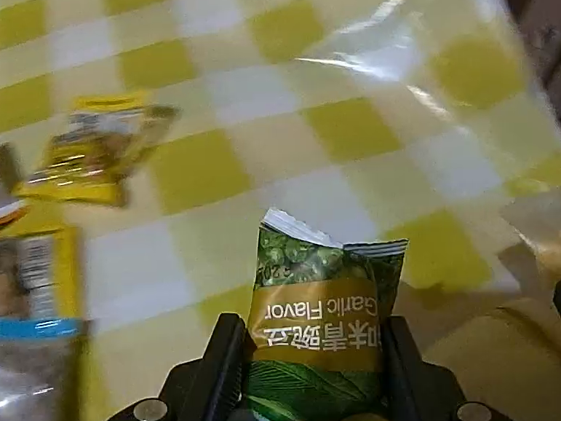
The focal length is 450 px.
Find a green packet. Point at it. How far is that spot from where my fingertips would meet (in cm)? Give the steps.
Where the fingertips would meet: at (309, 326), depth ≈ 13.1 cm
Green packet: at (323, 298), depth ≈ 10.5 cm
Forward = object depth - fingertip depth = 10.5 - 13.1 = -2.6 cm
Right of the fingertips ≈ 0.3 cm
Down from the fingertips ≈ -1.4 cm
Total distance = √(forward² + right² + down²) = √((-2.6)² + 0.3² + (-1.4)²) = 3.0 cm
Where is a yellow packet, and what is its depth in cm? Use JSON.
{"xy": [89, 159], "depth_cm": 23.9}
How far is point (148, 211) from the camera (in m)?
0.246
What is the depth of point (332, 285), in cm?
10.7
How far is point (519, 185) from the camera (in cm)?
30.3
